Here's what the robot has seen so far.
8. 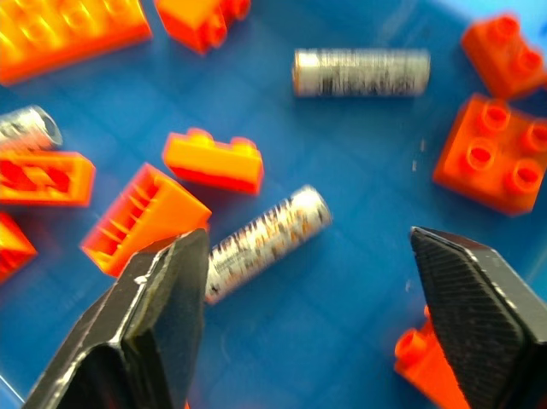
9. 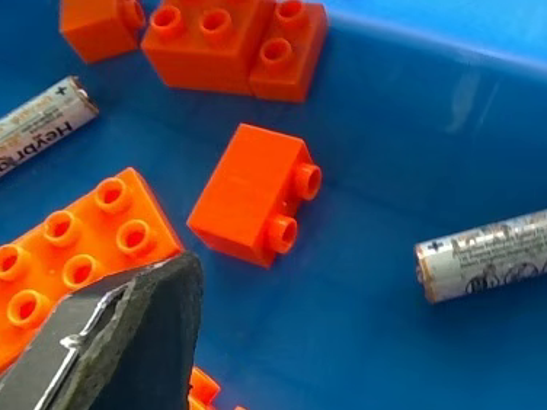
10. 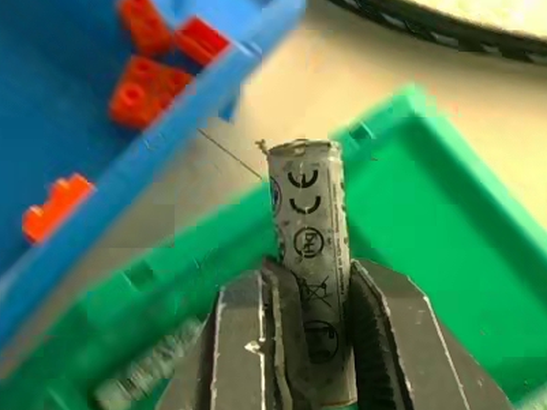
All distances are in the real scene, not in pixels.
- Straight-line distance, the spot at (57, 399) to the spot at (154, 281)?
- 1.8 in
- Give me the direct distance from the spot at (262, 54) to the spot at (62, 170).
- 3.8 in
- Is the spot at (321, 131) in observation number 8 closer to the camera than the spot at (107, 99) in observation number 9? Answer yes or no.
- yes
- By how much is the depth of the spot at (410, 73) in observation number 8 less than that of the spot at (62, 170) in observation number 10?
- 4.0 in
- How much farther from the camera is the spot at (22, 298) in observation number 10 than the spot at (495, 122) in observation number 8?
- 1.6 in
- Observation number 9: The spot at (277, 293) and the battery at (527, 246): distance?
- 2.4 in
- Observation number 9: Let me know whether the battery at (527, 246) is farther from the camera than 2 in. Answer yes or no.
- yes
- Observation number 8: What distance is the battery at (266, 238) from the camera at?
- 4.2 in
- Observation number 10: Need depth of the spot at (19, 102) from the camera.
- 9.0 in
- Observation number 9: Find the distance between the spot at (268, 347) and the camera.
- 5.4 in
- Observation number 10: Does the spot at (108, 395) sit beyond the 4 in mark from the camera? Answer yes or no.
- yes
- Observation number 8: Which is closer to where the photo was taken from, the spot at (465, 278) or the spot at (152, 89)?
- the spot at (465, 278)
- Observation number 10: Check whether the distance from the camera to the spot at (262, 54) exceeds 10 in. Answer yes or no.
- no
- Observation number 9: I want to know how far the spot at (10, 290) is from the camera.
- 6.0 in
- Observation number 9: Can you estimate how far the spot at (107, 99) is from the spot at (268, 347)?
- 4.0 in
